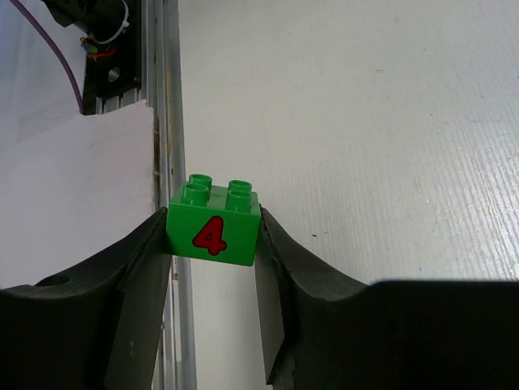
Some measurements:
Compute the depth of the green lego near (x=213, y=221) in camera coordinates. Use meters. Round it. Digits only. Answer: 0.12
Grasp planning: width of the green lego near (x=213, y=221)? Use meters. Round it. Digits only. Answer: 0.03
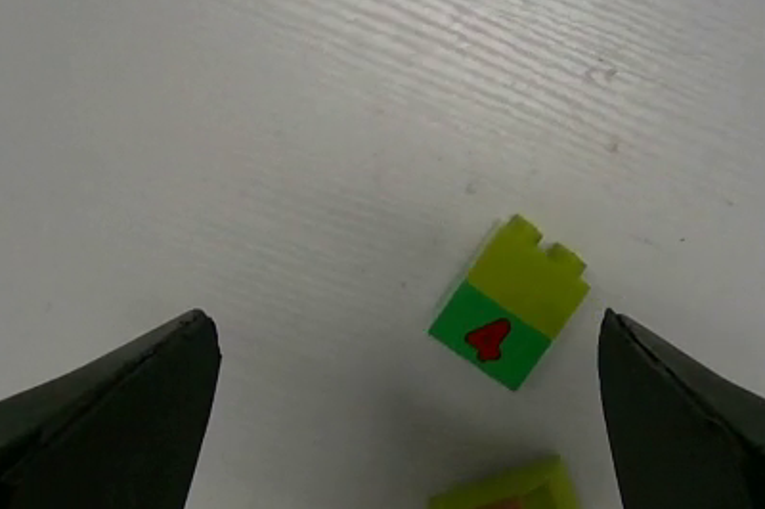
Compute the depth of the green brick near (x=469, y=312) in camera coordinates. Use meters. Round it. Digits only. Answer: 0.22
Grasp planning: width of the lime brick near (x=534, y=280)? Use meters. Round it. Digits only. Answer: 0.03
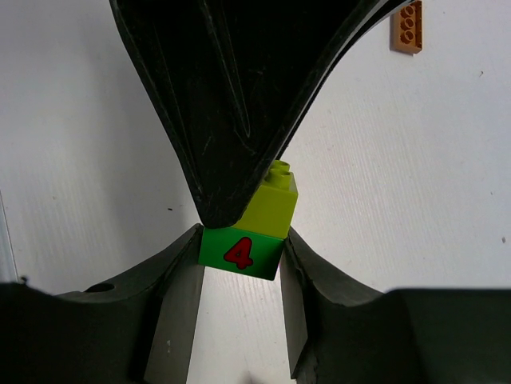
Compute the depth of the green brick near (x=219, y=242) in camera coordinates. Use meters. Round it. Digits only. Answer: 0.12
